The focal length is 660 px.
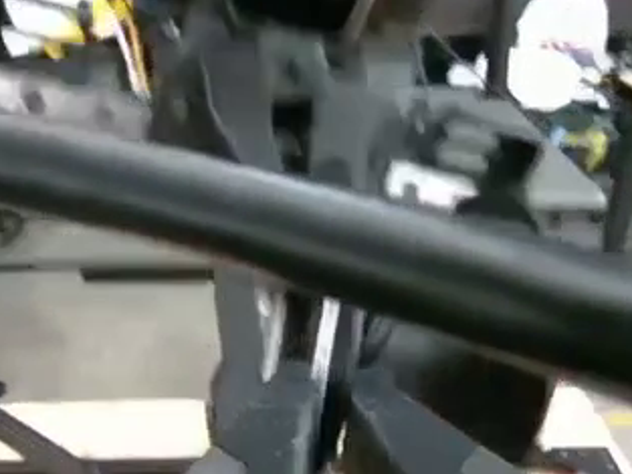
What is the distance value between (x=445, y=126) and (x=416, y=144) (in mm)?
11

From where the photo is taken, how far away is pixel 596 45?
2865 millimetres

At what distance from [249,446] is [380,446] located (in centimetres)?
1.6

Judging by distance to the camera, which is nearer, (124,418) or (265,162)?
(265,162)

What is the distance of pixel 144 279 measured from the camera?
3.011ft

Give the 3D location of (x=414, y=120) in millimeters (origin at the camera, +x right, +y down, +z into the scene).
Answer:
(31, -36, 210)

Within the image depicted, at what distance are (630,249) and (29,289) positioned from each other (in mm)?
2571

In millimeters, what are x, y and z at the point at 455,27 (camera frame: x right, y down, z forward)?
(624, -948, 3068)

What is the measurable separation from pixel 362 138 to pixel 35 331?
7.956 feet

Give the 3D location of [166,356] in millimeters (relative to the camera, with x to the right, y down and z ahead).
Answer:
(-518, 412, 2200)

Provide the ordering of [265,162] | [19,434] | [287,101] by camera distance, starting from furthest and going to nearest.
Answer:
[19,434] > [287,101] > [265,162]

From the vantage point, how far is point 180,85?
176 mm

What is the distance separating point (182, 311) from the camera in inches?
97.04

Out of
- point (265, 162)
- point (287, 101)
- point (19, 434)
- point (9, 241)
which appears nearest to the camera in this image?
point (265, 162)

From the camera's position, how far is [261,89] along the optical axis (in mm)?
182

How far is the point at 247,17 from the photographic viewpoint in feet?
0.660

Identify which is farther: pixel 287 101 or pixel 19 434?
pixel 19 434

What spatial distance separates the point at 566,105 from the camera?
280.1 cm

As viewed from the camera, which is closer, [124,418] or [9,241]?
[124,418]

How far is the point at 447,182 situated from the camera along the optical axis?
0.729 feet

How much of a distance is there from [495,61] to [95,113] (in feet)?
4.196

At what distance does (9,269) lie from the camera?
2.771m

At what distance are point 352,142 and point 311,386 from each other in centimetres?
10.0
